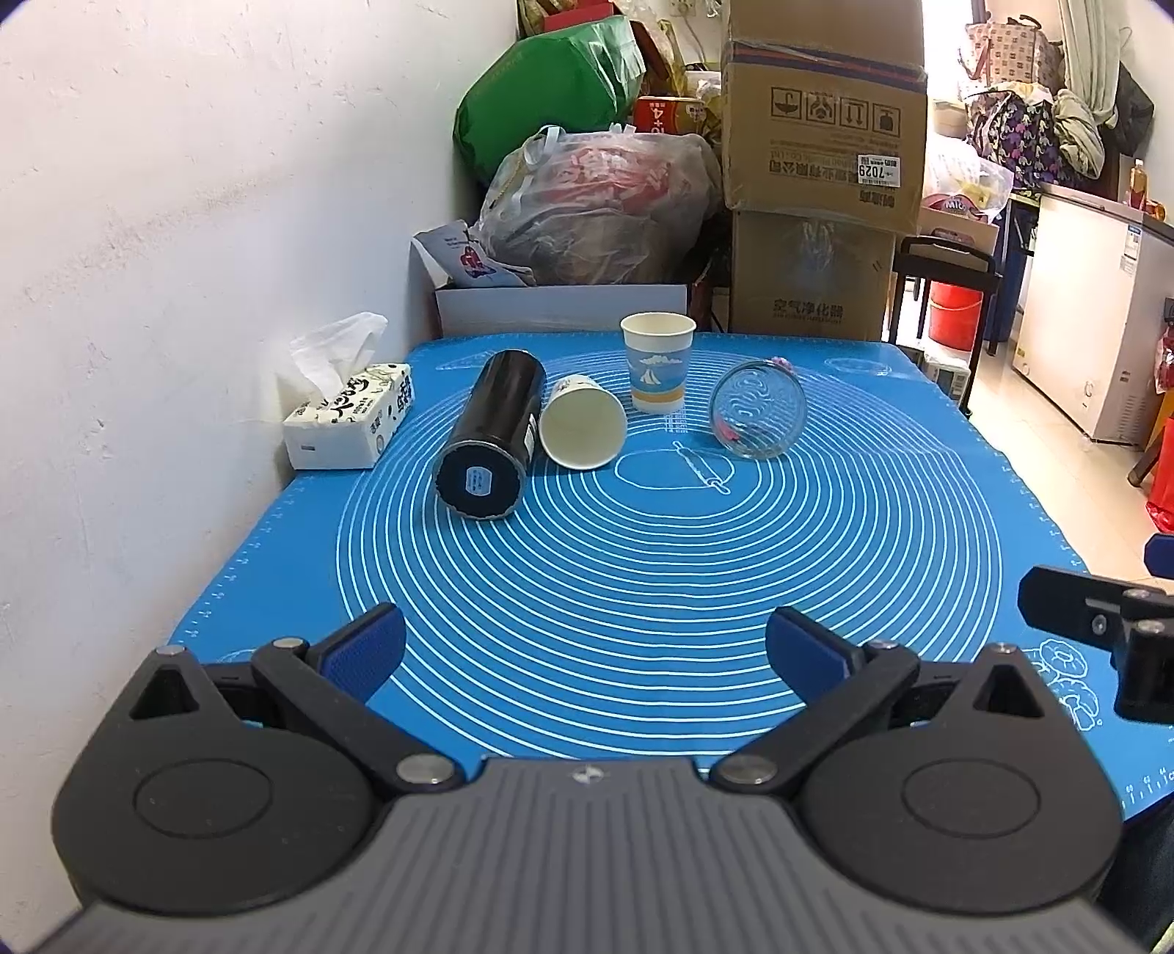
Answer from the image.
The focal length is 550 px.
Not the length, the width: how wide is the plain paper cup?
=> 2.8 inches
What's nearer the camera in this picture, the tissue box or the black flask?
=> the black flask
Give me the range from the camera to the blue mat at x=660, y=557.
=> 14.2 inches
Quick check: how far is the blue mat from the plain paper cup at x=582, y=422?
=> 5.2 inches
